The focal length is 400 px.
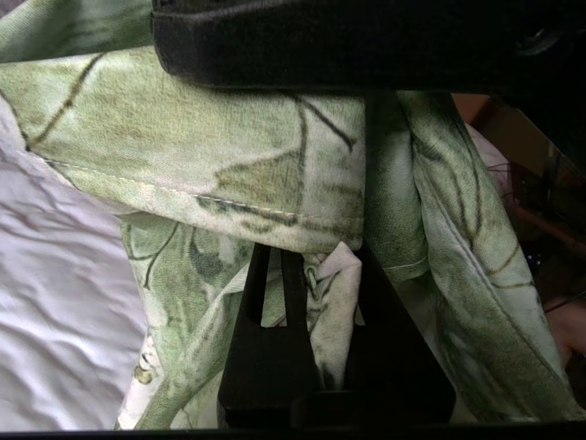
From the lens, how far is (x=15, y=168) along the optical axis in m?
0.56

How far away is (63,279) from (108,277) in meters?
0.05

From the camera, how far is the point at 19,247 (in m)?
0.45

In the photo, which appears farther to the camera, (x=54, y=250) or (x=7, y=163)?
(x=7, y=163)

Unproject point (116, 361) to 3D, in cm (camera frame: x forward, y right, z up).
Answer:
(39.9, -18.6, -14.9)

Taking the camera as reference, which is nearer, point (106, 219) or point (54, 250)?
point (54, 250)

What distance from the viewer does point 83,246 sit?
1.619 ft

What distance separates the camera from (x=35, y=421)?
32.3 cm

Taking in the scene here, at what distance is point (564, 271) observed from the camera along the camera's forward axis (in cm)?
116.0

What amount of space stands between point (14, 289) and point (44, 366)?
0.10 m

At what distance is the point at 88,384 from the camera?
368 millimetres

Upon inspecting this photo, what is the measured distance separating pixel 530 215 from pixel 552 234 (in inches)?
2.32

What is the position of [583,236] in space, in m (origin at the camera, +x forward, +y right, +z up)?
(0.920, 0.649, -0.037)

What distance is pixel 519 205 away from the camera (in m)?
0.94

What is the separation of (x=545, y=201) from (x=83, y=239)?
1053 mm

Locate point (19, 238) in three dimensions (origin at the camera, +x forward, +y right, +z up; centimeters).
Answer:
(46.0, -33.7, -2.2)

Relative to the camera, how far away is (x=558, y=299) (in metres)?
1.16

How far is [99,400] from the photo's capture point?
14.18 inches

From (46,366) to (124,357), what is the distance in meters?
0.07

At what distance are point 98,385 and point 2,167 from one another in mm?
375
